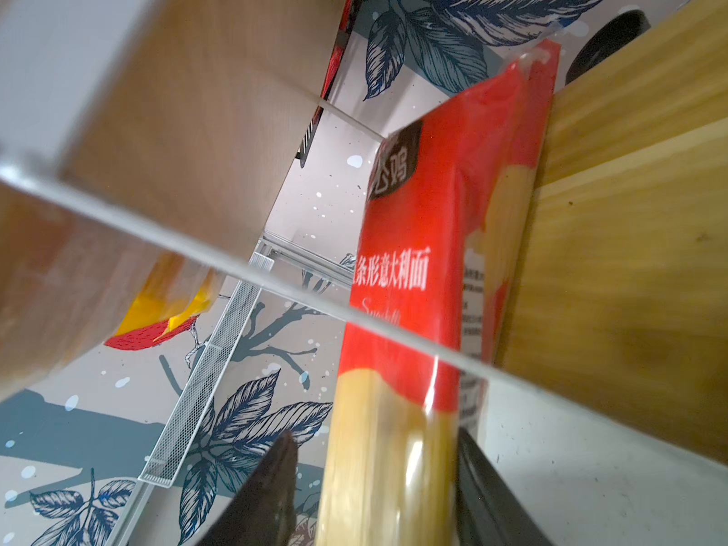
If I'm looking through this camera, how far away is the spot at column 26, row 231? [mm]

55 mm

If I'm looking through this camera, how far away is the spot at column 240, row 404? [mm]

703 mm

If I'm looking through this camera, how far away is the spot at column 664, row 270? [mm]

116 mm

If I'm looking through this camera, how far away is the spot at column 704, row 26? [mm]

136 mm

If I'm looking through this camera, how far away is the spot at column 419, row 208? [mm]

106 mm

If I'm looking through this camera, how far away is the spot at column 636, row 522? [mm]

216 mm

